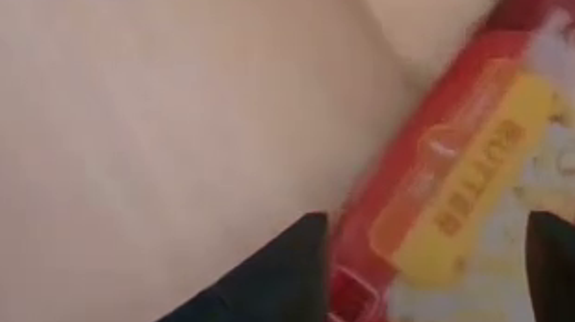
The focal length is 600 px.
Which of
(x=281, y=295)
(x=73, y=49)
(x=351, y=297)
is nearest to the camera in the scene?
(x=281, y=295)

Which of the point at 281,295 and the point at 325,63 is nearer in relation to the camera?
the point at 281,295

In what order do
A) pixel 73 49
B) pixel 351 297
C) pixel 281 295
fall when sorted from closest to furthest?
pixel 281 295 < pixel 351 297 < pixel 73 49

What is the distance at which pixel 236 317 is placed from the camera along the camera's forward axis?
69 millimetres

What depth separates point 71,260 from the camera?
0.514 ft

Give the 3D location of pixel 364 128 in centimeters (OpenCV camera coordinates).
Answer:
(2.1, -0.9, 16.4)

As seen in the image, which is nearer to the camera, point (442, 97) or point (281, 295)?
point (281, 295)

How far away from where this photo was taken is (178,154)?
0.531 ft

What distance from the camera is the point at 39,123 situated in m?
0.162

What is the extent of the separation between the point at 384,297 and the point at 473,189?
35 mm

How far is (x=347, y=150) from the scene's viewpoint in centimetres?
16.3

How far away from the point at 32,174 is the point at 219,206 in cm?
4.6

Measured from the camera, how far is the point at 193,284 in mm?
156

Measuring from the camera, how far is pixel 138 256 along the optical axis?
0.157 metres

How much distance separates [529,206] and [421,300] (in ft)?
0.120

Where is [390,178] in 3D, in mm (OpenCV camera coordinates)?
(26, 4, 150)

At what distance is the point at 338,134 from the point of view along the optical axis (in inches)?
6.44

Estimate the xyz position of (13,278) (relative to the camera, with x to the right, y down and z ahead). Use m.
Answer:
(-0.064, 0.028, 0.156)

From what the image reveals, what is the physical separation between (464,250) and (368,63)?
5.8 cm

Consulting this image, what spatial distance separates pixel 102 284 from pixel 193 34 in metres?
0.068

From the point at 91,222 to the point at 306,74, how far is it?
6.6cm

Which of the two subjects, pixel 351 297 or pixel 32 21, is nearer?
pixel 351 297

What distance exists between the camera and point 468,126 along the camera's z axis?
15.1 centimetres
